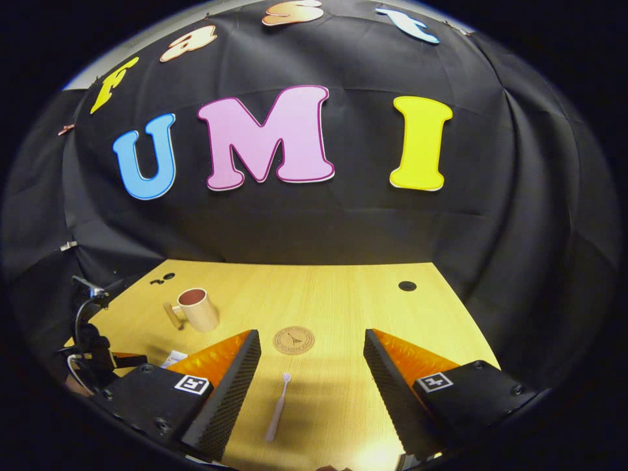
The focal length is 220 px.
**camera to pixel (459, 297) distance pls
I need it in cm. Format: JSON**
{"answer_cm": 62.4}

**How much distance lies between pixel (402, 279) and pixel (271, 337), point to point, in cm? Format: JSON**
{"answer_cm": 41.8}

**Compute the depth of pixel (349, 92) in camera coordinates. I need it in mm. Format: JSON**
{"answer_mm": 410}

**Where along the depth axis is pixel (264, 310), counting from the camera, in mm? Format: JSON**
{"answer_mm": 493}

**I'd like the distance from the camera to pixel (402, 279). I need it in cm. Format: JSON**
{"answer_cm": 58.5}

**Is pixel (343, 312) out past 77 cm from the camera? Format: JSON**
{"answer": false}

